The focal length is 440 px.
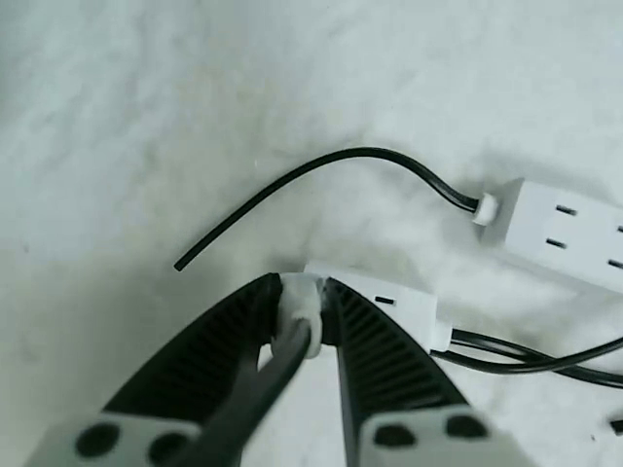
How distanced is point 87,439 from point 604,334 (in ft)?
0.581

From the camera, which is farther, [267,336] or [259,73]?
[259,73]

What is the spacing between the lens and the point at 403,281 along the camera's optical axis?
0.172 m

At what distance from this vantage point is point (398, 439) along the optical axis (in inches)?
2.88

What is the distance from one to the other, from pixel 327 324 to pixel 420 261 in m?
0.065

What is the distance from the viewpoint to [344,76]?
182mm

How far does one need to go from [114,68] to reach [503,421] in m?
0.212

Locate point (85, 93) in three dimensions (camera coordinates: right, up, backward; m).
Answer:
(-0.094, 0.057, -0.189)

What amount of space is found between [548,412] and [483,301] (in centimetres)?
4.7

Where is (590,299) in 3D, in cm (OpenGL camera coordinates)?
(10.8, -2.7, -16.9)

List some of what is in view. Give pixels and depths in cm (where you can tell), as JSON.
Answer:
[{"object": "black cord", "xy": [329, 159]}, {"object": "white outlet socket", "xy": [384, 301]}, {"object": "small white plug", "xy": [299, 309], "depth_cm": 12.2}]

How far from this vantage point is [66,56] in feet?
0.628

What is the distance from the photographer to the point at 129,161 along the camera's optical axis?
18.5 cm

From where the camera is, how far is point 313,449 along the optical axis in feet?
0.555

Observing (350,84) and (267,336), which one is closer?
(267,336)

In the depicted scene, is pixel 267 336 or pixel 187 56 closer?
pixel 267 336

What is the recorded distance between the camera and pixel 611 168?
0.173 meters

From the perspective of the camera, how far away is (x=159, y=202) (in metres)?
0.182
